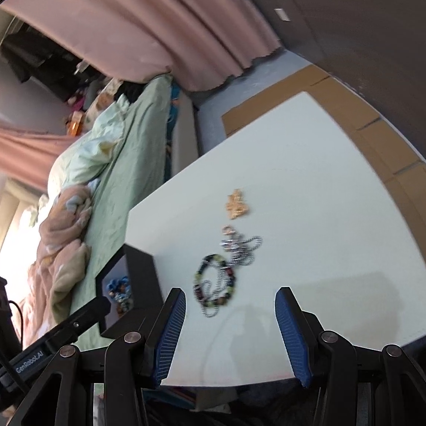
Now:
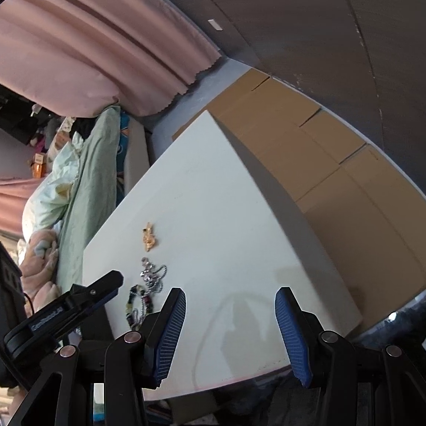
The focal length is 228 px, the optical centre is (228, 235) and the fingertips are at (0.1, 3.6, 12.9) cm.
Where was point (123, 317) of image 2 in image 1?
[188, 289]
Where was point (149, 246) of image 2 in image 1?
[236, 213]
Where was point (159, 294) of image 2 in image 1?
[246, 267]
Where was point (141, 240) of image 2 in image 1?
[221, 207]
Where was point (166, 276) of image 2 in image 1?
[260, 249]
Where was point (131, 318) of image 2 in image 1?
[200, 291]
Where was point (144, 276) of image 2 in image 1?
[227, 246]
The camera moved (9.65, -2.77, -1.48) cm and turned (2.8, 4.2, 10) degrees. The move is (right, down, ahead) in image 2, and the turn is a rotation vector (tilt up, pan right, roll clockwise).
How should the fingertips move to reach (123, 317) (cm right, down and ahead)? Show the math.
Same point in image 1: (188, 289)
Lens distortion: too large to triangulate
Estimated depth ≈ 30.6 cm
Right of the camera ≈ -16.0 cm
Down from the camera ≈ 12.6 cm
Offset = (right, down, depth) - fingertips = (-16.0, 12.6, 30.6) - (0.1, 3.6, 12.9) = (-16.1, 9.0, 17.7) cm
Between the fingers? no
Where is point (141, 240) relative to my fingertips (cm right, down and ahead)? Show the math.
Same point in image 1: (221, 207)
Lens distortion: too large to triangulate
Estimated depth ≈ 33.3 cm
Right of the camera ≈ -13.5 cm
Down from the camera ≈ 0.8 cm
Offset = (right, down, depth) - fingertips = (-13.5, 0.8, 33.3) - (0.1, 3.6, 12.9) = (-13.6, -2.8, 20.4) cm
Between the fingers? no
